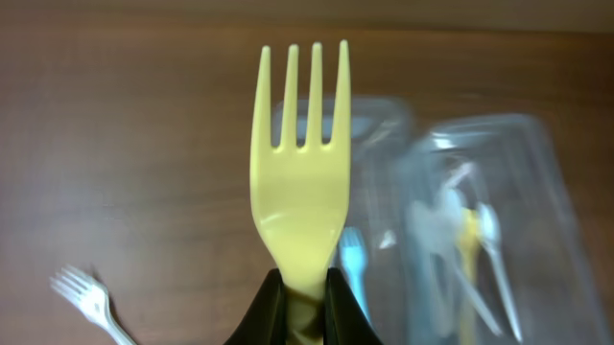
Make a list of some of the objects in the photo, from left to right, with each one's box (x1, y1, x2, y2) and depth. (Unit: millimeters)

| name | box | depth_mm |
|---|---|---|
| white fork | [50, 265, 136, 345] | 311 |
| blue fork | [340, 227, 370, 324] | 360 |
| clear plastic container | [346, 97, 612, 345] | 416 |
| yellow utensil | [457, 209, 481, 345] | 385 |

